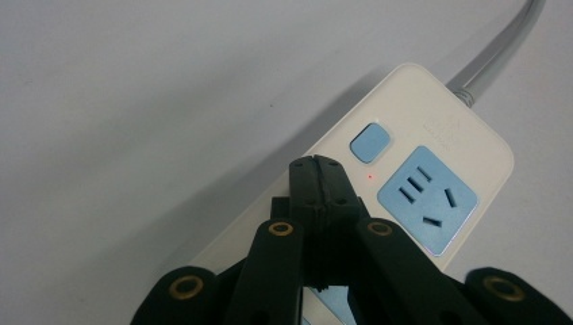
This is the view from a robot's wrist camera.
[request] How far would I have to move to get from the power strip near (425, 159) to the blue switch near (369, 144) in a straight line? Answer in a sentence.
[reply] The segment joining the power strip near (425, 159) and the blue switch near (369, 144) has a length of 0.026 m.
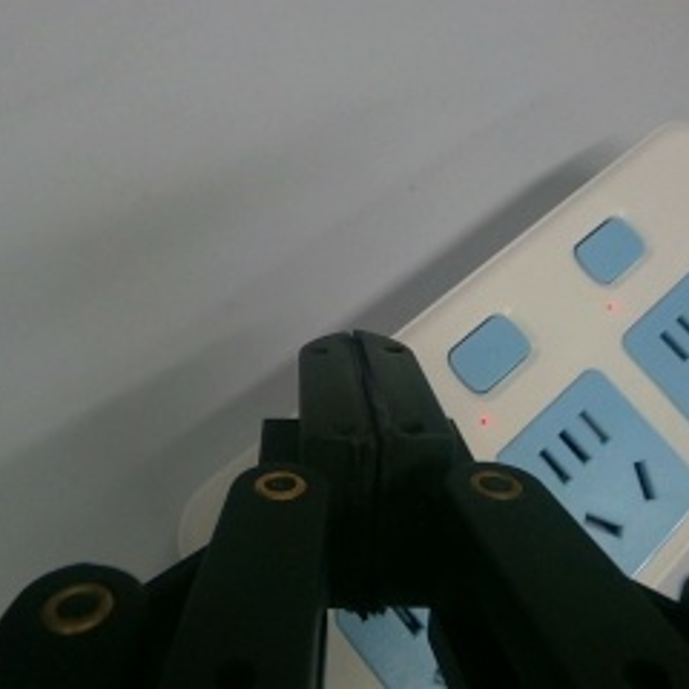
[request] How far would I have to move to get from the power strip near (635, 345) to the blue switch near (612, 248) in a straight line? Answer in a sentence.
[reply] The segment joining the power strip near (635, 345) and the blue switch near (612, 248) has a length of 0.024 m.
